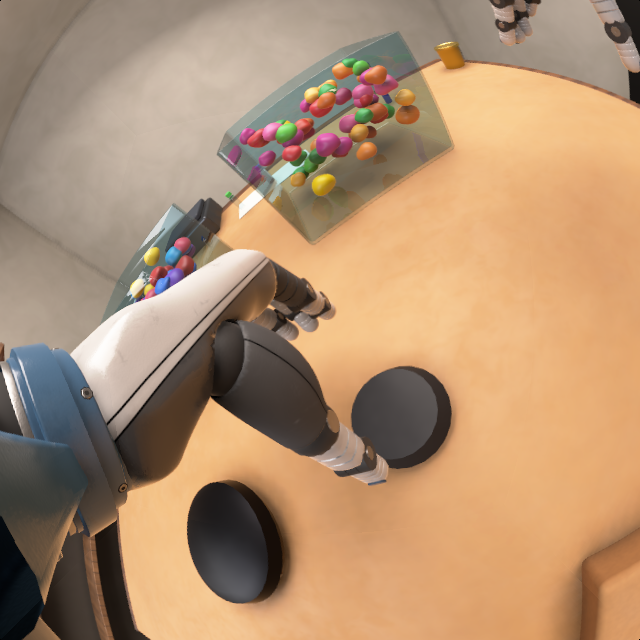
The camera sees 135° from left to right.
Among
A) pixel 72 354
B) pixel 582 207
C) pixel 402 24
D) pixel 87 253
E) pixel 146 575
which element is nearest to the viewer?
pixel 72 354

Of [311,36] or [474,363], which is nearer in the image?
[474,363]

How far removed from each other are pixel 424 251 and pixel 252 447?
0.369m

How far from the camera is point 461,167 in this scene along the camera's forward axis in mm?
363

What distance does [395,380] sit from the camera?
25.8cm

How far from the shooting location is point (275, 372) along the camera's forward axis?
105mm

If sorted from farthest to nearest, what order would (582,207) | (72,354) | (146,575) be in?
(146,575), (582,207), (72,354)

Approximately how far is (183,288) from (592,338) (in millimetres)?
330

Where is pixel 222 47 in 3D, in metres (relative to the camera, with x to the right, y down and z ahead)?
(-0.781, -2.183, 1.293)

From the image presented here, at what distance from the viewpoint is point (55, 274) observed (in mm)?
1834

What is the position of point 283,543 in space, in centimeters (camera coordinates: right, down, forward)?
(-4.6, 28.2, 26.1)

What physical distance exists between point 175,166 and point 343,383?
8.470 feet

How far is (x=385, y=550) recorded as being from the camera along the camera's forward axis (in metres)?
0.200

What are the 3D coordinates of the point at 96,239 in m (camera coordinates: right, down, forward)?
(-2.397, -0.863, 2.142)

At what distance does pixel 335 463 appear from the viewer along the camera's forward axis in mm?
145

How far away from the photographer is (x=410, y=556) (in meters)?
0.184

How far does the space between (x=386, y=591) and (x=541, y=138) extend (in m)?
0.675

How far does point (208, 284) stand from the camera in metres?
0.107

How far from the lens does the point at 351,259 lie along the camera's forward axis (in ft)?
1.364

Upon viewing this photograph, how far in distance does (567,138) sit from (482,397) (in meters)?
0.464

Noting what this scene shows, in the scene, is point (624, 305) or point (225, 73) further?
point (225, 73)

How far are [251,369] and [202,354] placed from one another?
0.021 m
